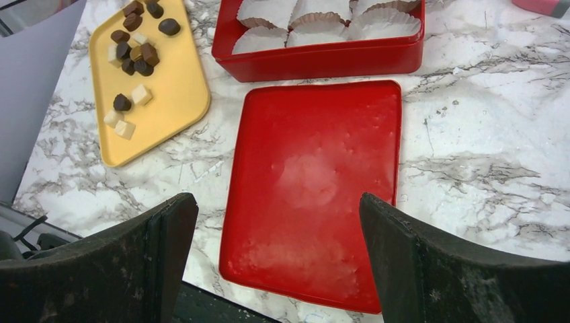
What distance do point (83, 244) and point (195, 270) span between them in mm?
326

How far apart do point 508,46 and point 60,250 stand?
0.39 meters

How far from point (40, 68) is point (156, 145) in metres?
0.41

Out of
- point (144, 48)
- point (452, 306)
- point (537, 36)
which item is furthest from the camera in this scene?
point (144, 48)

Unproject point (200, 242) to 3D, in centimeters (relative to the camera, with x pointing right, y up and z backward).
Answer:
(-11.5, -10.5, -38.8)

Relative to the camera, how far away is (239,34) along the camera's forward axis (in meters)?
0.42

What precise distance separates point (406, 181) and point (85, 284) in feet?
0.97

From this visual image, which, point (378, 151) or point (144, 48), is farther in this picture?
point (144, 48)

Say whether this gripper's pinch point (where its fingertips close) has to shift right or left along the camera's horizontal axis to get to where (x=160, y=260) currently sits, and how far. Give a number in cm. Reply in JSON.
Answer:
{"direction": "left", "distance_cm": 4.2}

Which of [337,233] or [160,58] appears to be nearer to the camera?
[337,233]

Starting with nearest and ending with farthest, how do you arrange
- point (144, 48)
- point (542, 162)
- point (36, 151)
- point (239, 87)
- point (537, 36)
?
point (542, 162), point (537, 36), point (239, 87), point (144, 48), point (36, 151)

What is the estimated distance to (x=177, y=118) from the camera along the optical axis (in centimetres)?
45.0

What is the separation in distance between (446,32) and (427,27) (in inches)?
0.89

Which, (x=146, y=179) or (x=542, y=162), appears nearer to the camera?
(x=542, y=162)

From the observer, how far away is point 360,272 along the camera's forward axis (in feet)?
1.00

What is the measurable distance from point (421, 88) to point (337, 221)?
17.6 centimetres

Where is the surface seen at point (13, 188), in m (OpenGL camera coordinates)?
(-0.579, -0.052, -0.612)

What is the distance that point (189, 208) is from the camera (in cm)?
14.0

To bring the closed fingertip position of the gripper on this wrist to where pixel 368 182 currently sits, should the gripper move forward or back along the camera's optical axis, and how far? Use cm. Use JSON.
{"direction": "forward", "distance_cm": 17.2}

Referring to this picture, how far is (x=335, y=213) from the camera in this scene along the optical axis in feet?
1.07

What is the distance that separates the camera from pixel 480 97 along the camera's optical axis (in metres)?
0.30

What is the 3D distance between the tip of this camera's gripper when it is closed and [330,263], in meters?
0.20

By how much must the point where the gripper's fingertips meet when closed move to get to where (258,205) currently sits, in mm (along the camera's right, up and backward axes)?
(-30, -34, -216)

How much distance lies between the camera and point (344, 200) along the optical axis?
1.073ft

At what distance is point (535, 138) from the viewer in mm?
274

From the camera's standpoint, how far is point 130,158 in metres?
0.46

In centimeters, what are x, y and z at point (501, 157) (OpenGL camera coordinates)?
(20.9, 0.6, -28.1)
